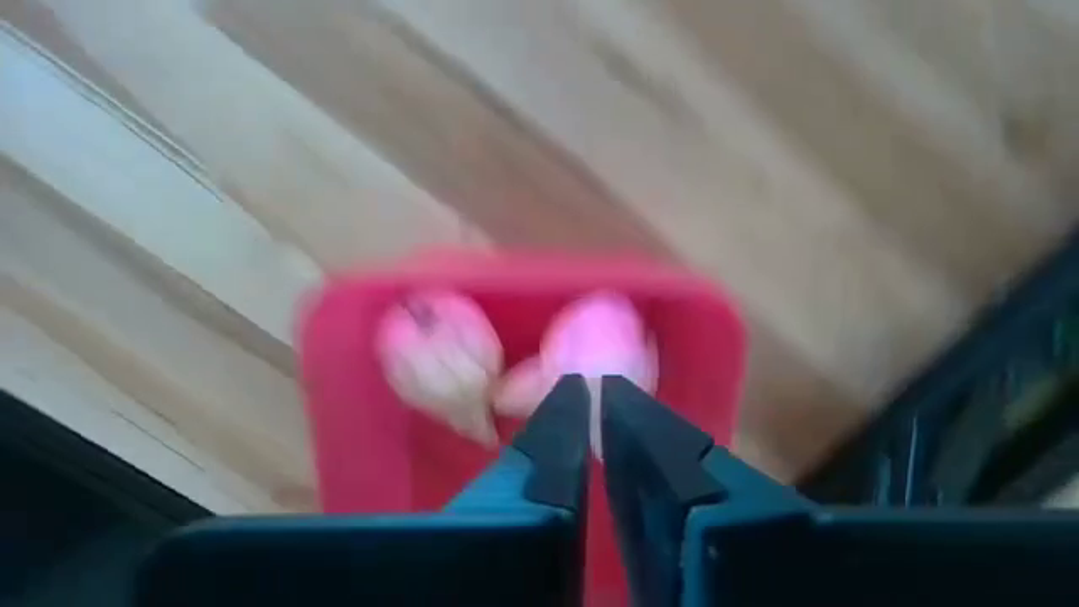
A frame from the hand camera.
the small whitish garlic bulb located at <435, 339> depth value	0.195 m.
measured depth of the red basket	0.235 m.
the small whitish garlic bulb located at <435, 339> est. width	0.043 m.
